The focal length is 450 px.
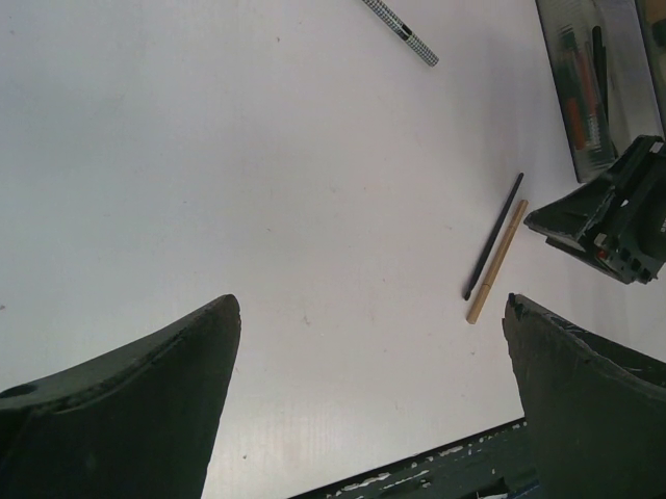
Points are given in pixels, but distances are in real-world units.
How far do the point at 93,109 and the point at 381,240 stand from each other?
0.199 m

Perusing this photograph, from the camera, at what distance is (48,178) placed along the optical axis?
0.228 meters

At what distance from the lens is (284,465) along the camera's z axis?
28.0 centimetres

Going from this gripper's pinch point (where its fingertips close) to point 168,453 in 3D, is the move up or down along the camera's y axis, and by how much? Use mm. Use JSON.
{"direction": "down", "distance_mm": 27}

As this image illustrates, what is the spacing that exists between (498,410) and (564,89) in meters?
0.382

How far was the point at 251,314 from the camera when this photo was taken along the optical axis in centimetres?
27.7

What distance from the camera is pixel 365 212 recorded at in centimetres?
33.4

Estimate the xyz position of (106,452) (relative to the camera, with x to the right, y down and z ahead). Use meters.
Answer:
(-0.038, 0.035, 0.080)

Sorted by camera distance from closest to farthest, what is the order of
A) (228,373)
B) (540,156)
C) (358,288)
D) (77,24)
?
(228,373) < (77,24) < (358,288) < (540,156)

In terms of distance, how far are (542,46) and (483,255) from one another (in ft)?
0.935

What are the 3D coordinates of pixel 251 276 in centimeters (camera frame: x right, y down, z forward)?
(-4.9, 1.6, 28.0)

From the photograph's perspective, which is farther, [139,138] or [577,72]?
[577,72]

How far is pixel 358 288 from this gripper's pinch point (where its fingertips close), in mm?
175

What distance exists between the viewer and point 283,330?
0.288 meters

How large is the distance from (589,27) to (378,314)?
0.525 m

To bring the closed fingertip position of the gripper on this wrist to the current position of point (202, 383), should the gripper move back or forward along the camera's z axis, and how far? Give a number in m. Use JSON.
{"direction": "back", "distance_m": 0.029}

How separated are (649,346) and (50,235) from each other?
711mm

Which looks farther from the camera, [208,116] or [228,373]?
[208,116]

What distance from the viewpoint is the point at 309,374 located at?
295 millimetres

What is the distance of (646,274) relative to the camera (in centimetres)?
34.0

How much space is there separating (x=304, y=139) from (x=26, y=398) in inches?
10.21

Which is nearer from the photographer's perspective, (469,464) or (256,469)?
(256,469)

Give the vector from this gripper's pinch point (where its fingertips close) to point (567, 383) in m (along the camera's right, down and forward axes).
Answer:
(0.039, 0.012, -0.054)

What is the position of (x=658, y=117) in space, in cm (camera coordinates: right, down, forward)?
(43.1, -17.5, 55.0)

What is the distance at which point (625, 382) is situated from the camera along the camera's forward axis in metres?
0.073

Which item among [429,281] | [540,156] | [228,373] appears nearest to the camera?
[228,373]

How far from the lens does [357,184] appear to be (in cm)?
33.2
